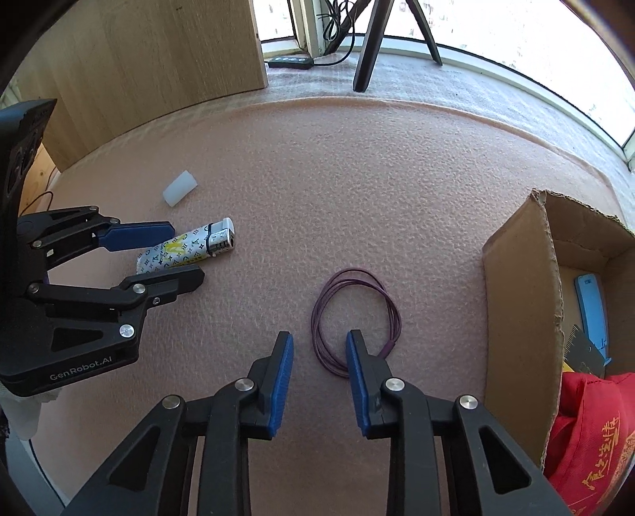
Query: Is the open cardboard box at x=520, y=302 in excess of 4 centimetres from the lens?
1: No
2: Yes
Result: 2
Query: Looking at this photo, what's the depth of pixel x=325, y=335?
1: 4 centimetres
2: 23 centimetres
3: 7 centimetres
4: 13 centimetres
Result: 4
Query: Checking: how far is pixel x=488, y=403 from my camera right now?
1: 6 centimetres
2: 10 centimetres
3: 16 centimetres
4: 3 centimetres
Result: 2
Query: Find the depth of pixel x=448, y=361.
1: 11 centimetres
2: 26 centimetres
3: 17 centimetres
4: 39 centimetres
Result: 1
